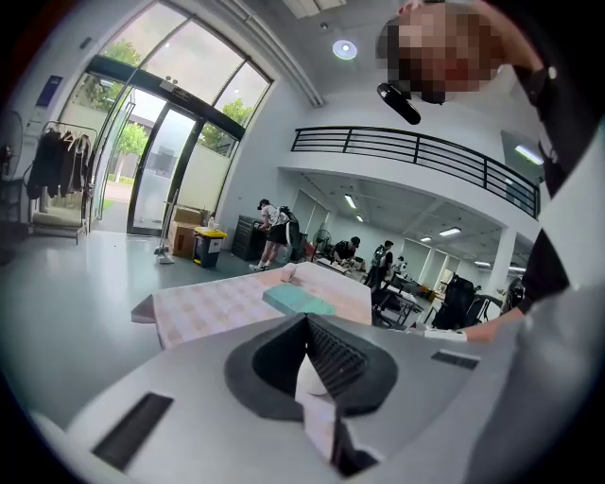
What's the z-distance of the point at 181,262 from the camera in metres? Just the number.
Answer: 1.73
Of the table at 204,307 and the point at 302,182, which lies nearer to the camera?
Answer: table at 204,307
